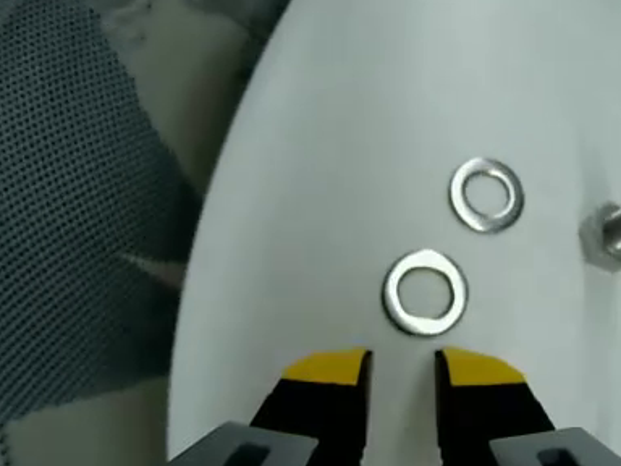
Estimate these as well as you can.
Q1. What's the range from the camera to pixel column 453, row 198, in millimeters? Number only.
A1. 139

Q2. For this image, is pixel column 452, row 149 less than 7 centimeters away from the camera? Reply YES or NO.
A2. NO.

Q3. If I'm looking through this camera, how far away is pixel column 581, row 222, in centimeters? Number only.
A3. 12.2

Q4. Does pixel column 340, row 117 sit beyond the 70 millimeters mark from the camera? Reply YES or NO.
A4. YES.

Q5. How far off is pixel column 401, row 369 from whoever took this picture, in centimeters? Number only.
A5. 12.5

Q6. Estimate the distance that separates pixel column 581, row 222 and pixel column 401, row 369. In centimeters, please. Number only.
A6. 10.7

